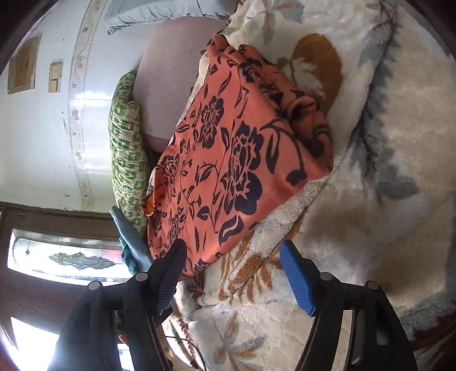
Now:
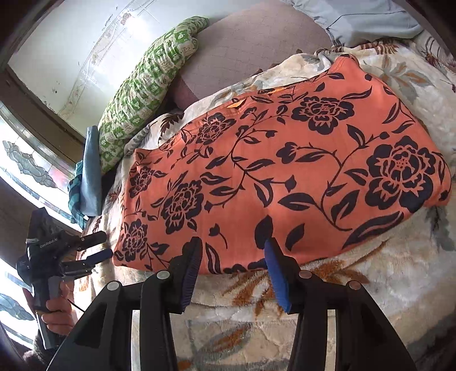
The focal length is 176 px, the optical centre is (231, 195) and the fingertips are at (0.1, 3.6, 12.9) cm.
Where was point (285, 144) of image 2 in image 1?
[196, 168]
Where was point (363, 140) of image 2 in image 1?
[228, 140]
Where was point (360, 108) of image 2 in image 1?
[226, 100]
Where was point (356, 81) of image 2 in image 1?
[223, 67]
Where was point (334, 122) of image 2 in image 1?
[214, 130]
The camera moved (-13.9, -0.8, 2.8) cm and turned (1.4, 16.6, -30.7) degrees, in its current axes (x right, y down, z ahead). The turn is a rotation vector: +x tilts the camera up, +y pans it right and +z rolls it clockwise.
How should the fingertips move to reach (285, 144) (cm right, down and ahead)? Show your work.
Match in image 1: (196, 168)
Lens distortion: small
With the camera's turn undone = (196, 168) rotated by (-1.4, -16.6, 30.7) degrees = (161, 141)
Disparity in x = 161 - 285 = -124 px
Pixels from centre = 161 - 231 = -70 px
Depth = (focal length * move right - pixels from centre * move ahead) / disparity = (176 * (-13.9) - (-70) * 2.8) / (-124) = (-2446.4 - (-196)) / (-124) = -2250.4 / (-124) = 18.1 cm
Right of the camera ~ 6.0 cm
Down from the camera ~ -5.6 cm
From the fingertips = (right, down, depth) - fingertips = (6.0, -5.6, 18.1) - (0.1, 3.6, 12.9) = (5.9, -9.2, 5.2) cm
Would closing now pinch that exact spot? no
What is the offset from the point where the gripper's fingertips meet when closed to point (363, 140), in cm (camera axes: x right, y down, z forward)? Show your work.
Match in image 1: (228, 140)
Lens distortion: too large to triangulate
Depth ~ 12.8 cm
Right of the camera ~ 12.7 cm
Down from the camera ~ -5.3 cm
From the fingertips = (right, down, depth) - fingertips = (12.7, -5.3, 12.8) - (0.1, 3.6, 12.9) = (12.6, -8.9, -0.1) cm
Would closing now pinch that exact spot? no
